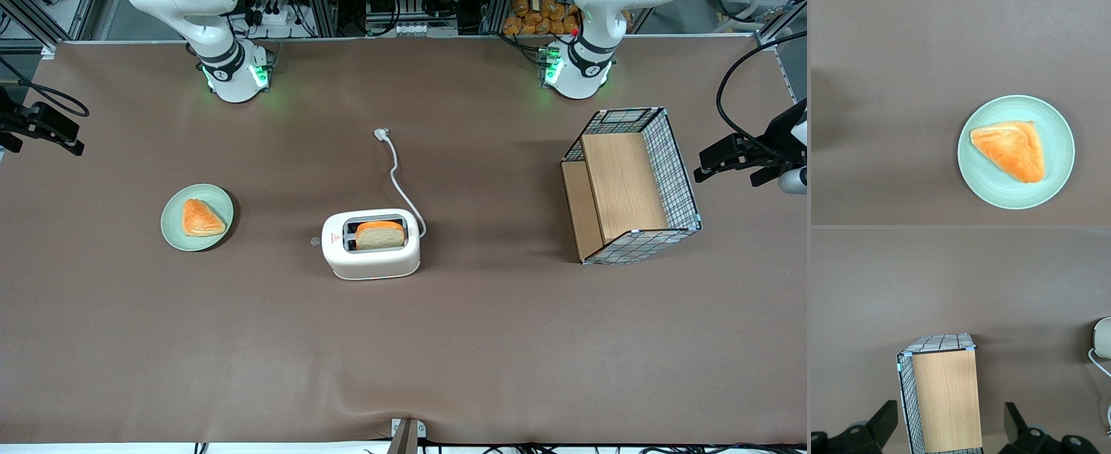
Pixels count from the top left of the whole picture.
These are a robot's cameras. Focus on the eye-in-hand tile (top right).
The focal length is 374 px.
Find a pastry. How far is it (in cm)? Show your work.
Pixel: (1009, 151)
Endpoints: (1001, 122), (1015, 178)
Apparent size = √((1015 - 1001)² + (178 - 122)²) = 58 px
True size ≈ 9.7 cm
Depth = focal length · true size / apparent size = 374 · 9.7 / 58 = 62.5 cm
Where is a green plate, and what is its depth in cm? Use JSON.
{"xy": [1061, 137], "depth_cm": 64.9}
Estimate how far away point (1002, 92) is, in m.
0.642
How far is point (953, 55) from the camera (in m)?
0.631
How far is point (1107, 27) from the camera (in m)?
0.640
